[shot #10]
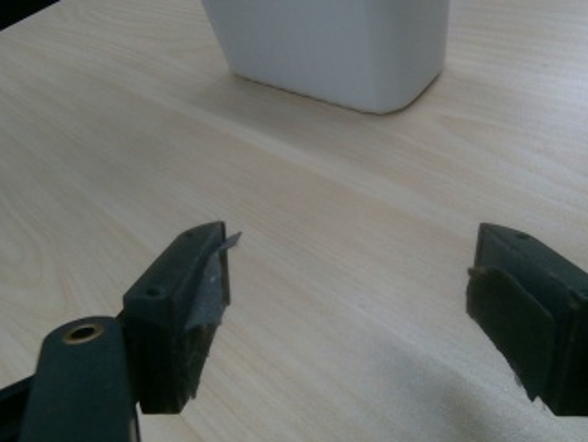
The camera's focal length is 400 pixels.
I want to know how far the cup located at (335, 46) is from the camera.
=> roughly 0.204 m
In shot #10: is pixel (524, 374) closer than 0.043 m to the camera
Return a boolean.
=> false
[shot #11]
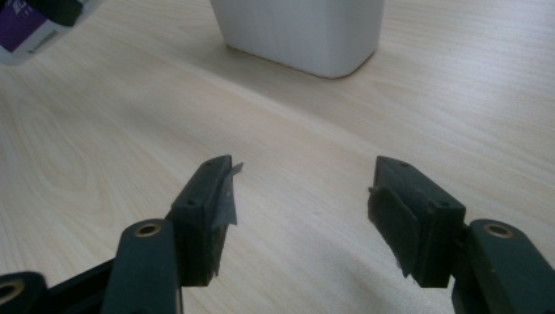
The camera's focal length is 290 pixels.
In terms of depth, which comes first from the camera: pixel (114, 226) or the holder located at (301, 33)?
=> pixel (114, 226)
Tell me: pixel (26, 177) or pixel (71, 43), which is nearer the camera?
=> pixel (26, 177)
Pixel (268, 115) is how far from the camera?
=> roughly 0.211 m
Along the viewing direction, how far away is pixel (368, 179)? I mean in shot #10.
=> roughly 0.194 m
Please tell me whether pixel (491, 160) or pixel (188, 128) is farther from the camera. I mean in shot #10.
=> pixel (188, 128)
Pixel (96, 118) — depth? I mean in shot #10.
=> roughly 0.291 m
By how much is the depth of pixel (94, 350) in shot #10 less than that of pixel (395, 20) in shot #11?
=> 0.202 m
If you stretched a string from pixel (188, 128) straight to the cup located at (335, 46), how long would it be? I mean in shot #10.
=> roughly 0.108 m
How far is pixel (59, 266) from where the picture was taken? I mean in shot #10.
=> roughly 0.206 m
